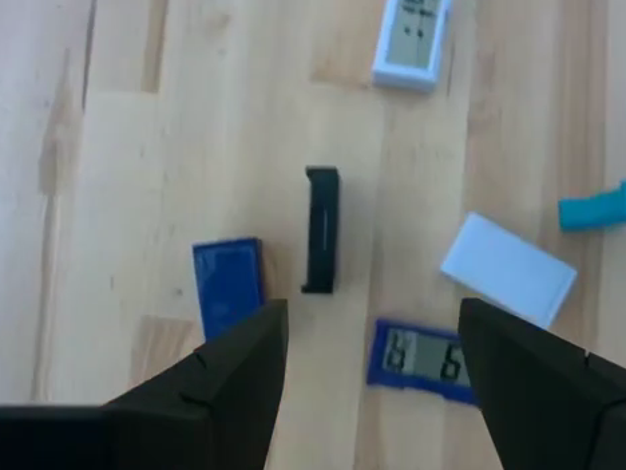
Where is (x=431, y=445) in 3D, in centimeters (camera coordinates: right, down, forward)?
(6.2, 11.0, 22.2)

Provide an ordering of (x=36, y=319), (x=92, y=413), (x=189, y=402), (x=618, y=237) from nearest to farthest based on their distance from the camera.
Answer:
(x=92, y=413) < (x=189, y=402) < (x=618, y=237) < (x=36, y=319)

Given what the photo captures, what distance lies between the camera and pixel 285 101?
0.779ft

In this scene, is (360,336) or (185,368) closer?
(185,368)

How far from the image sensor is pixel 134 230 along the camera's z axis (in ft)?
0.799

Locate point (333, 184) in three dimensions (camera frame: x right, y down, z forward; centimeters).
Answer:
(1.0, -2.4, 20.3)

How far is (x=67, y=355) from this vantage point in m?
0.245

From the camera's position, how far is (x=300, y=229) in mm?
233

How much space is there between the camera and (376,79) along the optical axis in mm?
229

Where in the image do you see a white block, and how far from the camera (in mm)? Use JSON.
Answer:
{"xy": [507, 267], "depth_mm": 209}

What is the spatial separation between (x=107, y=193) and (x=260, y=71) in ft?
0.355

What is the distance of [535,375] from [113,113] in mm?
251

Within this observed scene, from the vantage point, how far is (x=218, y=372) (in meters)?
0.067

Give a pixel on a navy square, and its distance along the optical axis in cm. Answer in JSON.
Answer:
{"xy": [228, 280], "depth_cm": 21.9}

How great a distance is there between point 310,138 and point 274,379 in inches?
6.52

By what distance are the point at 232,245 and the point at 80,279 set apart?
3.63 inches

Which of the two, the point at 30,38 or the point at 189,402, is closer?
the point at 189,402

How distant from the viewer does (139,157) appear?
0.245 m

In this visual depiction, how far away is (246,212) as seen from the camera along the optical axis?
237mm
